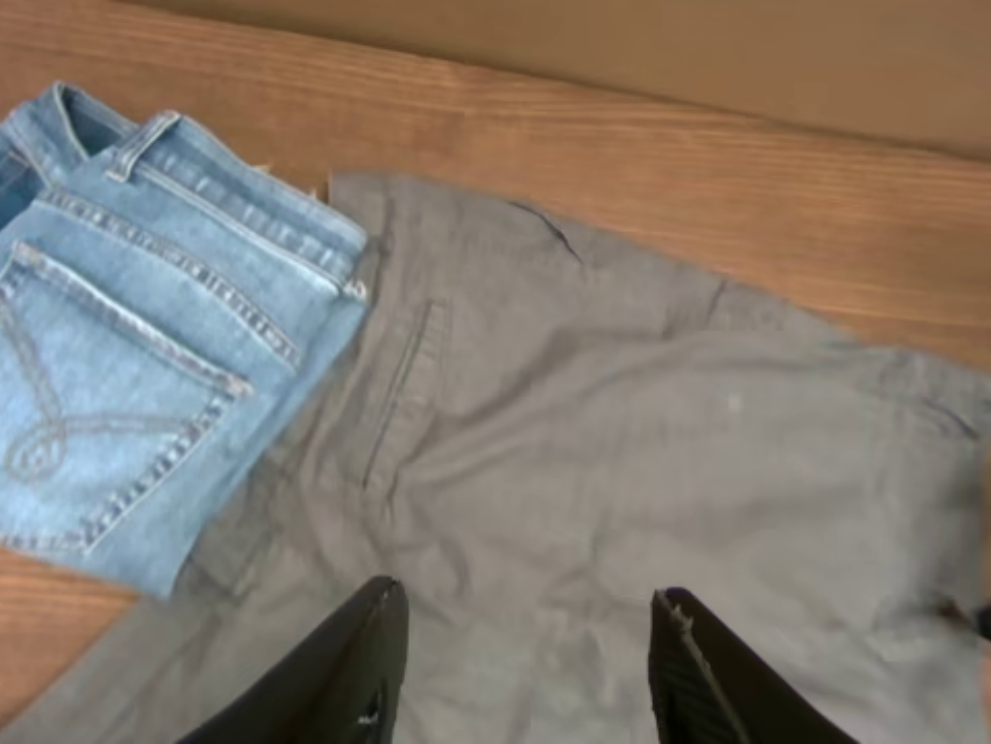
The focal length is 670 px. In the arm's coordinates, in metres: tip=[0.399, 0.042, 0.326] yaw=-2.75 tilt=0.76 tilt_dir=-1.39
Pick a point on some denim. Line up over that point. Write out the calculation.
Denim: pixel (120, 296)
Where the gripper would land: (424, 576)
Offset right in the picture ≈ -0.183 m
Offset up in the picture ≈ 0.154 m
Picture right, in the arm's axes = (cos(yaw), sin(yaw)) = (cos(-2.75), sin(-2.75)) = (-0.924, -0.382)
Picture up, in the arm's axes = (-sin(yaw), cos(yaw)) = (0.382, -0.924)
Move = offset right · picture right + offset up · picture up = -0.183 · (-0.924, -0.382) + 0.154 · (0.382, -0.924) = (0.228, -0.072) m
Target = tip + move = (0.399, 0.042) + (0.228, -0.072) = (0.627, -0.030) m
Length of the move = √(0.228² + (-0.072)²) = 0.239 m
Lined up before the move (within 0.02 m)? 0.239 ≥ 0.02, so no
